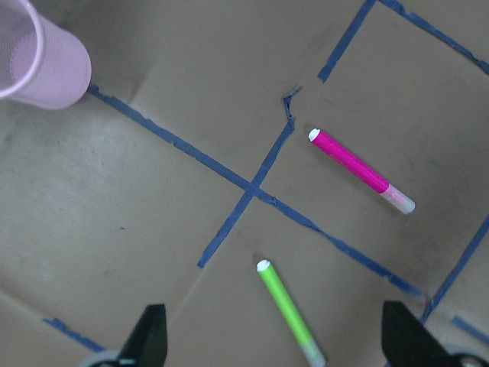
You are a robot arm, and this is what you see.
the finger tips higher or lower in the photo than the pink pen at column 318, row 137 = lower
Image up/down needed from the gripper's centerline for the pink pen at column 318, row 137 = up
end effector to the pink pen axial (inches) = 8.4
